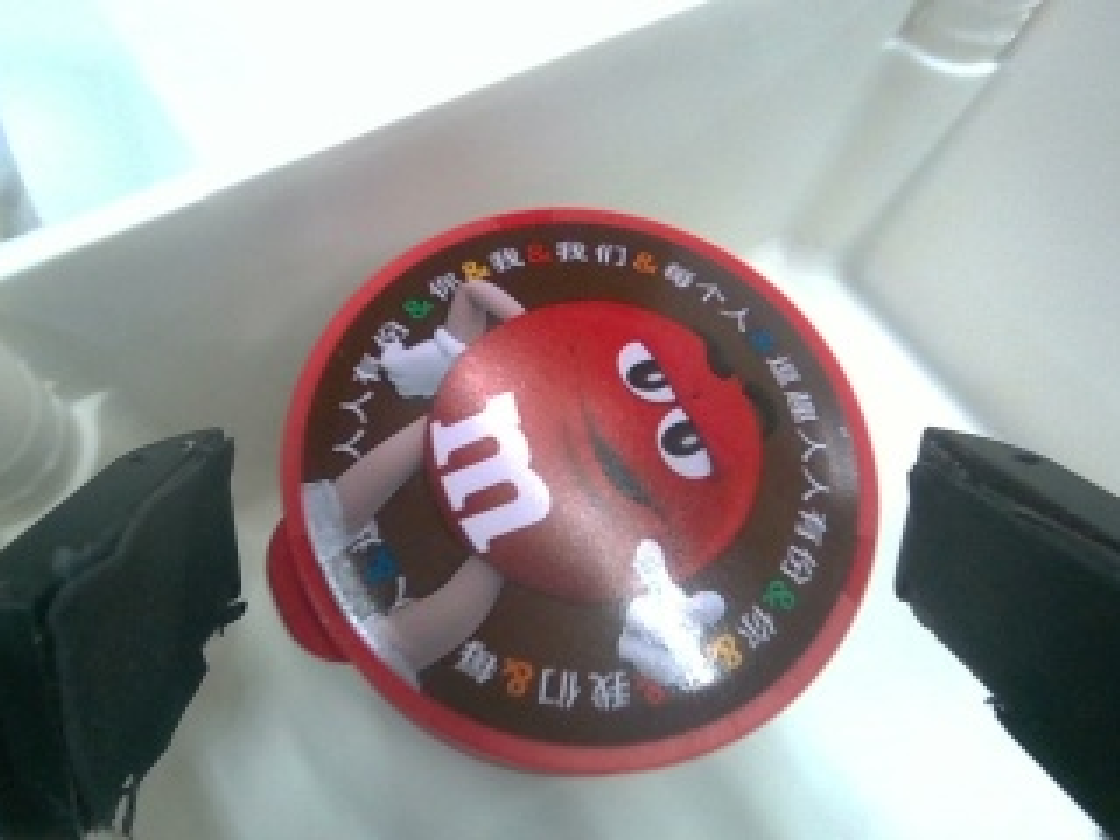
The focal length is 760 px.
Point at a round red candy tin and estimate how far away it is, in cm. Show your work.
Location: (579, 491)
Opposite edges: (310, 358), (845, 625)
Apparent size = √((845 − 310)² + (625 − 358)²) = 598 px
Actual size ≈ 6.2 cm
Distance = focal length × actual size / apparent size = 760 × 6.2 / 598 = 7.9 cm
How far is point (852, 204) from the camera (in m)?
0.166
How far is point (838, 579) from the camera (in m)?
0.076
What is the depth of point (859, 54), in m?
0.133
